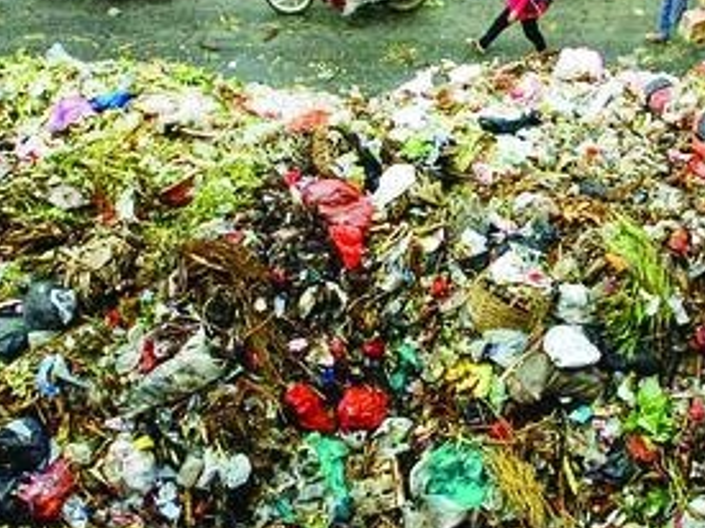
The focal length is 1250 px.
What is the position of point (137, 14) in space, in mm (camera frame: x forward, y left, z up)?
(11672, 2031, 2358)

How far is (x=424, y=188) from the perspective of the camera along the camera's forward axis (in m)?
8.25

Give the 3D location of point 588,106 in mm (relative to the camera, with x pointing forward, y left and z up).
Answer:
(9472, -1815, 1212)

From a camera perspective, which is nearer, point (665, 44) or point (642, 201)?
point (642, 201)

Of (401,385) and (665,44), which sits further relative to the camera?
(665,44)

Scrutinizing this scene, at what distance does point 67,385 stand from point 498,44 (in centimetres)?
560

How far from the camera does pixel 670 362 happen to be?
730 centimetres

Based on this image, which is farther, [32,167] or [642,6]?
[642,6]

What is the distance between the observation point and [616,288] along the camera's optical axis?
7363mm

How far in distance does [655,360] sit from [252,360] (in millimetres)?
2342

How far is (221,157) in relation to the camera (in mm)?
8562

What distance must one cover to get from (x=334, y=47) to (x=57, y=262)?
167 inches

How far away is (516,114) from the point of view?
30.0 ft

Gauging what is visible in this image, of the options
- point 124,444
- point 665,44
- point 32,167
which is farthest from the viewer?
point 665,44

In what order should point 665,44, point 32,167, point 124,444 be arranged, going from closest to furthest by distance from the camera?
point 124,444 → point 32,167 → point 665,44

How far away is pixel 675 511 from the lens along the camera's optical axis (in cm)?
694

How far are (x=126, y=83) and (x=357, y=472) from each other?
4.09 m

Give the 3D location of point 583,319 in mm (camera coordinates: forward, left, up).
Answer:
(7336, -1359, -322)

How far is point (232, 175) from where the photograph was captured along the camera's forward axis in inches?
325

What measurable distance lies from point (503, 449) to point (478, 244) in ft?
4.53

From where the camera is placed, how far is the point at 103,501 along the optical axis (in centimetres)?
692

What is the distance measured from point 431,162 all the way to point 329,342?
69.2 inches

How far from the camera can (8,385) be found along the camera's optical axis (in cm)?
728
